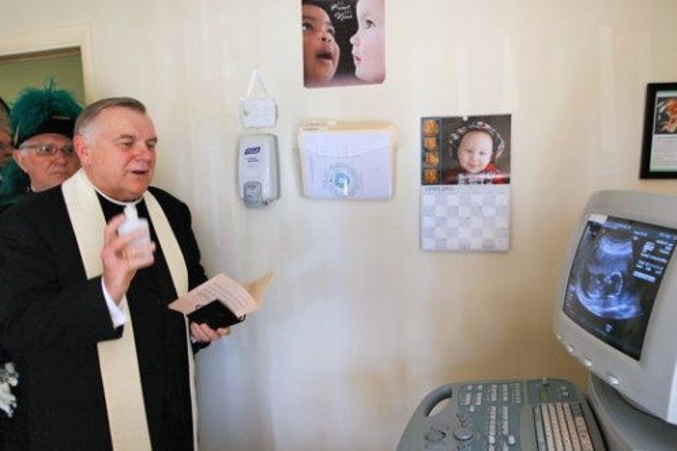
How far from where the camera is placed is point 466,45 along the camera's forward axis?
1474 mm

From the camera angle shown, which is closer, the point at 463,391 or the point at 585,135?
the point at 463,391

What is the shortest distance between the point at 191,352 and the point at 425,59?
1.19 metres

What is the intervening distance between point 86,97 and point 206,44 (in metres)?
0.57

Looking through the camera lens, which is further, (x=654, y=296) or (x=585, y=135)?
(x=585, y=135)

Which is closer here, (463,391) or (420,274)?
(463,391)

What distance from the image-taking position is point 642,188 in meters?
1.35

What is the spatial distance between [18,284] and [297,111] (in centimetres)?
97

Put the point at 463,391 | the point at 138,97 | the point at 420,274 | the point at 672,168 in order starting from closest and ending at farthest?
the point at 463,391 < the point at 672,168 < the point at 420,274 < the point at 138,97

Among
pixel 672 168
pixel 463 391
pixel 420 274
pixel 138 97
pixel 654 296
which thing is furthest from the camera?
pixel 138 97

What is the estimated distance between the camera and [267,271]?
178 cm

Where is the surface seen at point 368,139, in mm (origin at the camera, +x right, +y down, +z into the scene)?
(96, -272, 1550)

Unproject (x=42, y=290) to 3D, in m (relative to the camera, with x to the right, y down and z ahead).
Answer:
(-0.76, 0.17, 1.25)

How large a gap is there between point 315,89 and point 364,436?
1.23m

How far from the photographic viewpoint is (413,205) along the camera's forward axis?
158cm

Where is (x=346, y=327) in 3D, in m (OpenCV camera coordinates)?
(0.03, 0.36, 1.70)

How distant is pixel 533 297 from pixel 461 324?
0.24 m

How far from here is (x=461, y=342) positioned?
1.57m

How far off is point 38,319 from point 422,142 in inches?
45.7

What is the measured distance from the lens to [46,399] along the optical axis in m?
1.30

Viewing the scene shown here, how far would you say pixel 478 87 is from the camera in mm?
1473

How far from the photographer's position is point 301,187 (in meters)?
1.70

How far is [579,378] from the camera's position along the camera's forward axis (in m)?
1.46
